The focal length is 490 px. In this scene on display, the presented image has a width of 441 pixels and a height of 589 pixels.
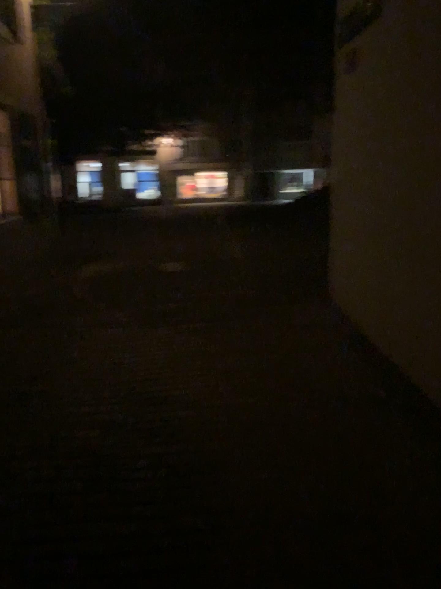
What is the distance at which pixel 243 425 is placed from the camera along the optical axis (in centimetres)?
286

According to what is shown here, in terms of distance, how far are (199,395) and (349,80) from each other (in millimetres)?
2578

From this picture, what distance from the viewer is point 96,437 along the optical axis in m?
2.82

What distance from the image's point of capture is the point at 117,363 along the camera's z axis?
383cm

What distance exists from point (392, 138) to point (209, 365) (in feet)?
6.62

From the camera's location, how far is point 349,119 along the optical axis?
150 inches

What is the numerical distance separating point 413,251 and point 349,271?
1225mm

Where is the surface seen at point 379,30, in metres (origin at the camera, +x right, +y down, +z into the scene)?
(1.01, -1.62, 3.11)

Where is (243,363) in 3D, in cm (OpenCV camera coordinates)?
(18, 57, 374)

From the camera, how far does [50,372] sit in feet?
12.0

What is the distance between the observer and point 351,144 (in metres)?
3.81

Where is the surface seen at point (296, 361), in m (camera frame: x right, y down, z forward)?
(0.58, 0.55, 3.72)

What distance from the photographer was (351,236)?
386 cm

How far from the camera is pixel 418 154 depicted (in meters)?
2.64

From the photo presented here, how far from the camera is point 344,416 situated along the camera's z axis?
2.89 meters

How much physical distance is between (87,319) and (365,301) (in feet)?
8.76
